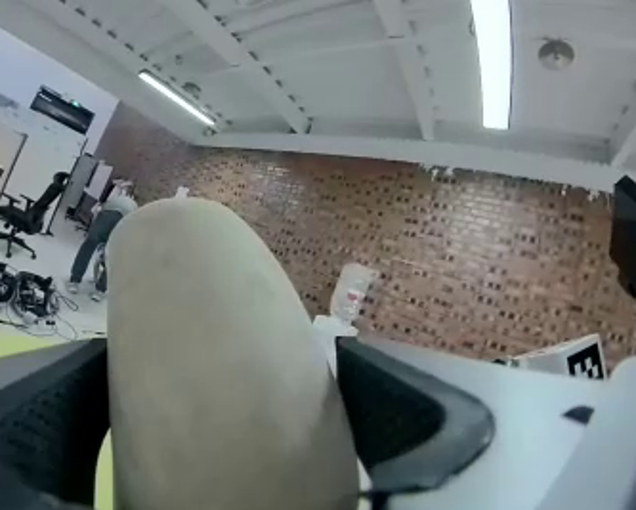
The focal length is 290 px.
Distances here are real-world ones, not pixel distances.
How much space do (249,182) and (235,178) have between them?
0.268m

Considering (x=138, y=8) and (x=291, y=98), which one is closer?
(x=138, y=8)

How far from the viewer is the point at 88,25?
1.889 m

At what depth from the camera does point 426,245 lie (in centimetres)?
260.0

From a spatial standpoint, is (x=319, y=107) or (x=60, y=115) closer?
(x=319, y=107)

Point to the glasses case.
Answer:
[216,411]

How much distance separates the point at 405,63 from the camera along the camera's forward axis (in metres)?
1.858

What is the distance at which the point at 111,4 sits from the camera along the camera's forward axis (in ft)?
5.497

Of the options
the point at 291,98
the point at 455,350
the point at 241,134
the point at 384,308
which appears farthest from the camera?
the point at 241,134

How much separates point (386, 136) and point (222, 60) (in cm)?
194.5

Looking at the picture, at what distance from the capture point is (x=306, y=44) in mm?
2079

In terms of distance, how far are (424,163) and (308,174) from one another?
1250mm

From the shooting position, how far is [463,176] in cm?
256.5

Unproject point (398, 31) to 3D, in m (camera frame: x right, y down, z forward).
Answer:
(0.613, -1.376, 1.581)

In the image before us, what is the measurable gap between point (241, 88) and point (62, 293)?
120.94 inches

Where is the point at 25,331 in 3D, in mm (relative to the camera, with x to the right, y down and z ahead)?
(-1824, 618, 1256)

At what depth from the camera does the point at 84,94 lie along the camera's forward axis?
4374 millimetres

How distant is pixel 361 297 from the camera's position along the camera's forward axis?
2.539m
